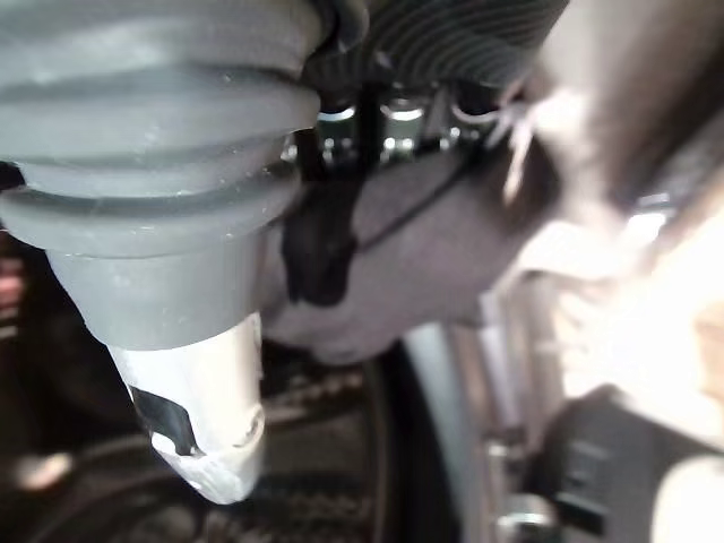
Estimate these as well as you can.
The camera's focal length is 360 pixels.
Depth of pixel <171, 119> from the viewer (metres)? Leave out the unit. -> 0.042
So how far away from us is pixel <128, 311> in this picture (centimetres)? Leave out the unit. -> 6.0
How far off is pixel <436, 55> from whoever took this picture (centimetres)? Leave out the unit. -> 7.5
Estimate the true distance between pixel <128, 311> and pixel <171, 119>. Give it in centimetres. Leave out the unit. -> 3.4
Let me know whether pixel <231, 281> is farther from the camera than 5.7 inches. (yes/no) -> No
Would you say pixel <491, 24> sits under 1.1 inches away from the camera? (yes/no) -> No
